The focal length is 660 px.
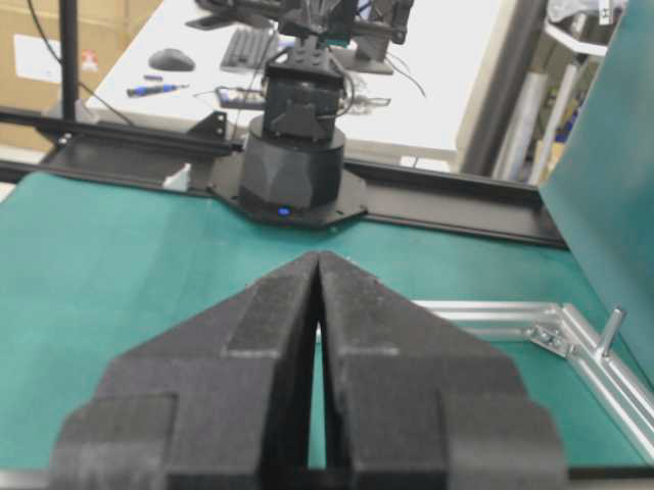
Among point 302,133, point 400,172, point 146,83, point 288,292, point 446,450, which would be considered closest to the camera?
point 446,450

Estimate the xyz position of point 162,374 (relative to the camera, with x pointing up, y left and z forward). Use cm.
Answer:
(-1.6, 2.1, 8.7)

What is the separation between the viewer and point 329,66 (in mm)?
669

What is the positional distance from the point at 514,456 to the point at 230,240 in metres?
0.644

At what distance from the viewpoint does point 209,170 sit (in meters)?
0.854

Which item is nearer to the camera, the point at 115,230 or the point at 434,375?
the point at 434,375

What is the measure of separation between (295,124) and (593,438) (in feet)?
1.351

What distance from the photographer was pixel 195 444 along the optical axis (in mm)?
79

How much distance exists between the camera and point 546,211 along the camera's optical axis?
0.918 m

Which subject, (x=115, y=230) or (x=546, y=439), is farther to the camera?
(x=115, y=230)

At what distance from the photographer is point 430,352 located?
3.61 inches

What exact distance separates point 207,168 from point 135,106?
27.3cm

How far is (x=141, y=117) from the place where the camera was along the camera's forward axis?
1.035 metres

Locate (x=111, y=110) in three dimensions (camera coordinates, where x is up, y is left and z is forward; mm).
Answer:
(214, 313, 984)

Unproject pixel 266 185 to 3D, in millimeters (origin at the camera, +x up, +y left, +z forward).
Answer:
(78, 63, 743)

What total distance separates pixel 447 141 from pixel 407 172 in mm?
289

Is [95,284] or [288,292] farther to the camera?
[95,284]

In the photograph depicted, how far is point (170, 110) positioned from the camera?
3.470ft

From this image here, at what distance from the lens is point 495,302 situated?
634 millimetres

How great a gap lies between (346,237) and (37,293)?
33.7cm

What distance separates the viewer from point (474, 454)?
0.078 metres

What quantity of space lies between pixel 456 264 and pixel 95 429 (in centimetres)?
69.3

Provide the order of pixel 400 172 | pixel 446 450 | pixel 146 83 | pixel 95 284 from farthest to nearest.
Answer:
1. pixel 146 83
2. pixel 400 172
3. pixel 95 284
4. pixel 446 450
